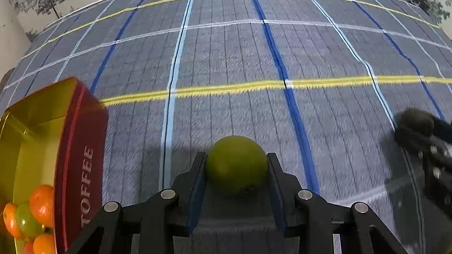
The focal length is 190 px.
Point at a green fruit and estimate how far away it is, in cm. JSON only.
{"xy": [237, 161], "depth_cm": 9.8}
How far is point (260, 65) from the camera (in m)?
0.183
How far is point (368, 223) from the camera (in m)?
0.051
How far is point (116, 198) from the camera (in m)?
0.115
